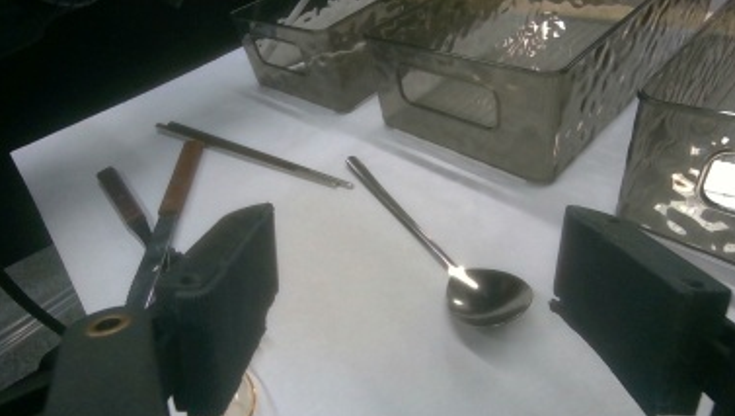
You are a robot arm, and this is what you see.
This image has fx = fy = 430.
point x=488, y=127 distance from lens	26.7 centimeters
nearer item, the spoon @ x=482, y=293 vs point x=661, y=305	point x=661, y=305
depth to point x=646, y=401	7.4 centimeters
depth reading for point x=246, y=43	42.9 centimeters
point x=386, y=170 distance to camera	30.7 centimeters
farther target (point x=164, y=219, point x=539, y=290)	point x=164, y=219
